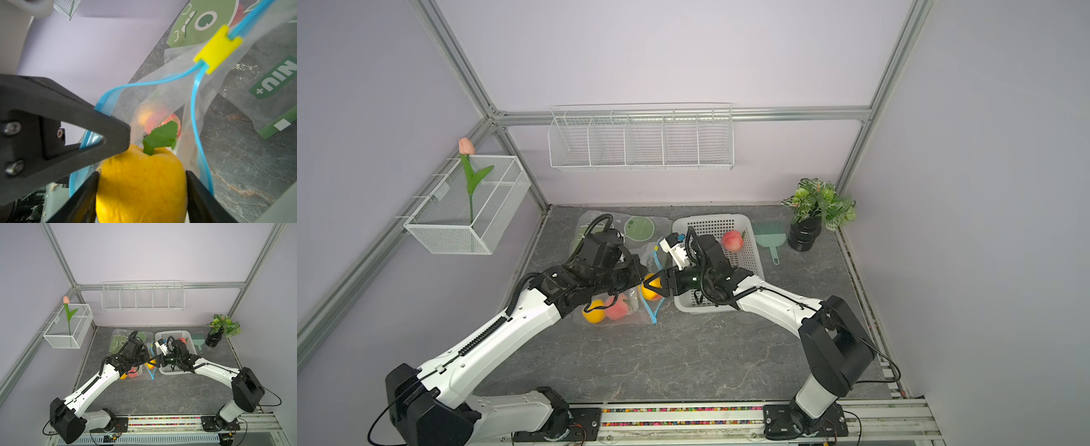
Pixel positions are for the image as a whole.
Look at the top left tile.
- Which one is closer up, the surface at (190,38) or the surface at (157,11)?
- the surface at (190,38)
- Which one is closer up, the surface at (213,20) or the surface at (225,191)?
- the surface at (225,191)
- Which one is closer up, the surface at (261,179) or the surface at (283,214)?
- the surface at (283,214)
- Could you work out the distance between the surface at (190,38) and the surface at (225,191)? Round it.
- ~12in
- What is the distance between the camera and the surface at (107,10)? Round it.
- ~18in
